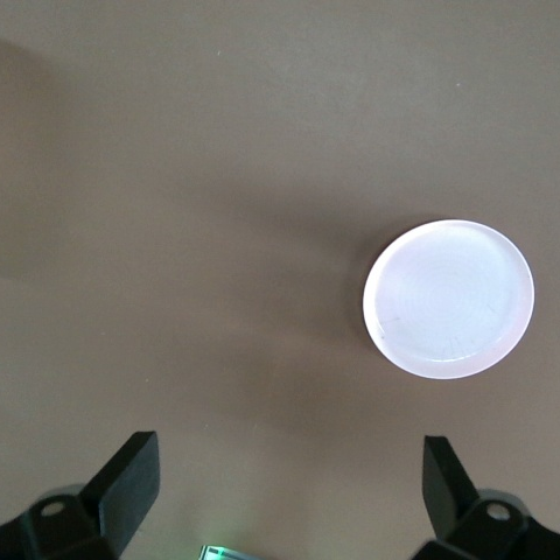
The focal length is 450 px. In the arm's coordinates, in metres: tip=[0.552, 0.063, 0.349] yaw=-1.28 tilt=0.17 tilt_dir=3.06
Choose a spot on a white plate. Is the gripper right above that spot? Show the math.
White plate: pixel (450, 291)
Where the gripper would land: (331, 249)
Gap right in the picture: about 0.134 m
Gap up in the picture: about -0.045 m
Picture right, in the arm's axes = (cos(yaw), sin(yaw)) = (cos(-1.28), sin(-1.28)) = (0.287, -0.958)
Picture up, in the arm's axes = (-sin(yaw), cos(yaw)) = (0.958, 0.287)
Move = gap right * picture right + gap up * picture up = 0.134 * (0.287, -0.958) + (-0.045) * (0.958, 0.287) = (-0.005, -0.141) m
Target = tip + move = (0.552, 0.063) + (-0.005, -0.141) = (0.547, -0.078) m
Distance to move = sqrt((-0.005)^2 + (-0.141)^2) = 0.141 m
Lined up (within 0.02 m)? 0.141 >= 0.02, so no
